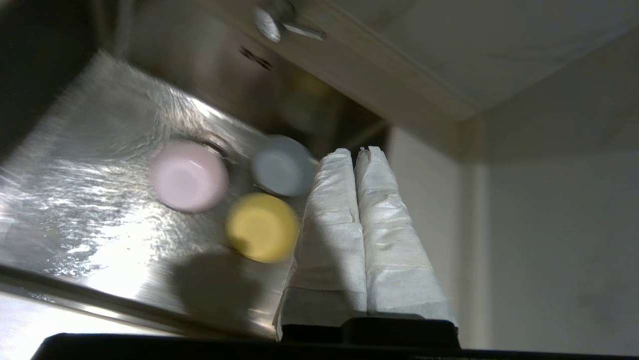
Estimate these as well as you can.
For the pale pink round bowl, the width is 5.3 in.
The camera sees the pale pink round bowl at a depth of 23.3 in.
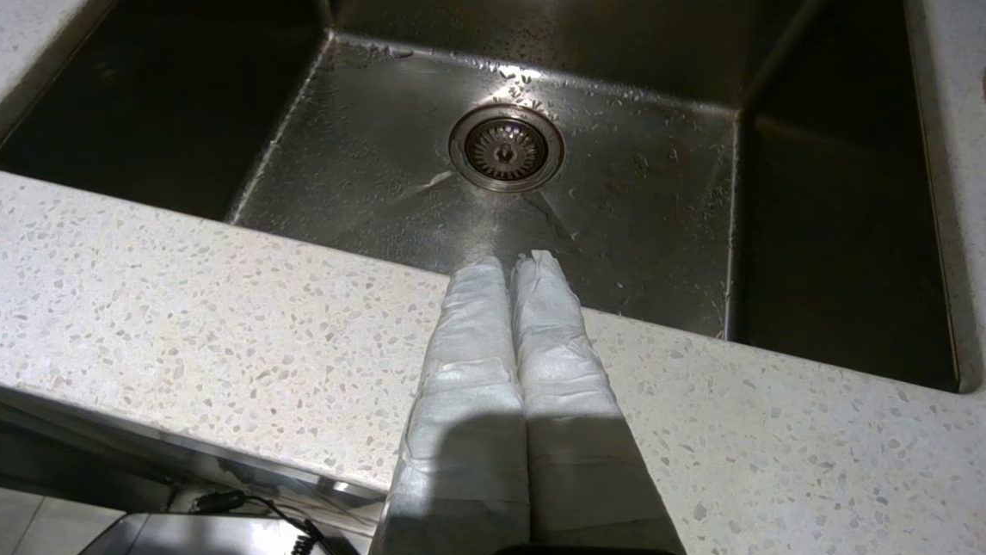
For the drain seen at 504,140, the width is 4.6 in.
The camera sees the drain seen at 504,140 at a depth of 23.1 in.
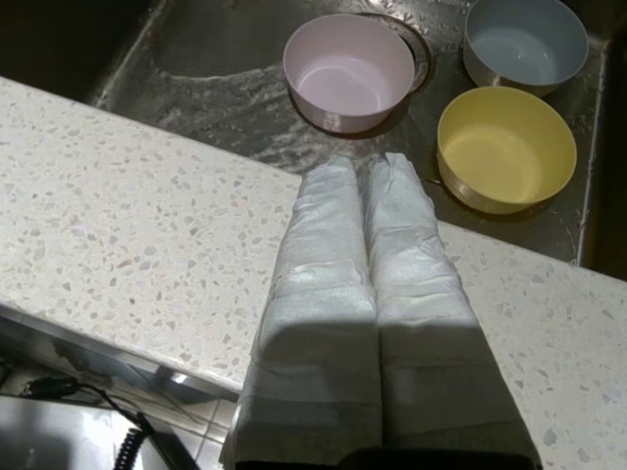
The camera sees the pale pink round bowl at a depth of 22.3 in.
